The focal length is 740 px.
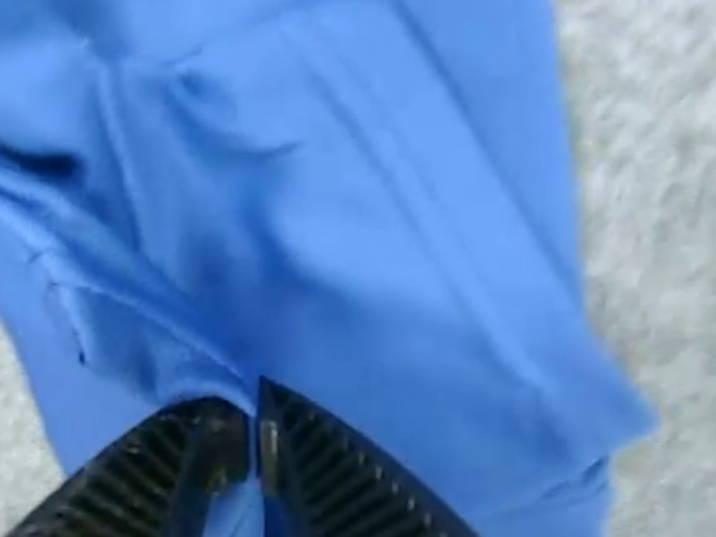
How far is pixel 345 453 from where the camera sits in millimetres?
111

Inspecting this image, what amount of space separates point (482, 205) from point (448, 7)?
37mm

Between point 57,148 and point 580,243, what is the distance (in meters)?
0.105

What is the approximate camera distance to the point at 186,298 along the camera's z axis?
0.468 ft

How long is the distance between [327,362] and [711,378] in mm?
90

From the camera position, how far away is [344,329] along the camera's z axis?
15.0cm

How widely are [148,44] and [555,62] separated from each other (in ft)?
0.243

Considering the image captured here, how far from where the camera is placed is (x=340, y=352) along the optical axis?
0.152 metres

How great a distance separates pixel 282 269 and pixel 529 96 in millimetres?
56

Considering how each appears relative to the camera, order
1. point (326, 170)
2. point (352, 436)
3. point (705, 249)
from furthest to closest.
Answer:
point (705, 249), point (326, 170), point (352, 436)

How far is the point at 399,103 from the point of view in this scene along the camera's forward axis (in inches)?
5.42

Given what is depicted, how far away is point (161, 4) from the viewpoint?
0.418 ft

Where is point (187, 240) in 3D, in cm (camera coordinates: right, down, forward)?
(-3.3, -0.6, 14.1)

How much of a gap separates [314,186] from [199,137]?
23 mm

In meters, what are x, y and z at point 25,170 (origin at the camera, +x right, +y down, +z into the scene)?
(-0.061, -0.018, 0.132)

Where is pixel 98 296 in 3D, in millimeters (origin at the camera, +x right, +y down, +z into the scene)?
(-48, 5, 134)

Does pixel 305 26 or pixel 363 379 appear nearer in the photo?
pixel 305 26

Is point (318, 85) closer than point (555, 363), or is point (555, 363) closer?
point (318, 85)

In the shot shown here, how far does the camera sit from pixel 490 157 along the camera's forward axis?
0.145 metres

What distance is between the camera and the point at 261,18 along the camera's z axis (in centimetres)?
13.0

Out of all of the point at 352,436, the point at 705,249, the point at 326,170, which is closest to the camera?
the point at 352,436

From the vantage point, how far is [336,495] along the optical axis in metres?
0.102

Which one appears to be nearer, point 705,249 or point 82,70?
point 82,70
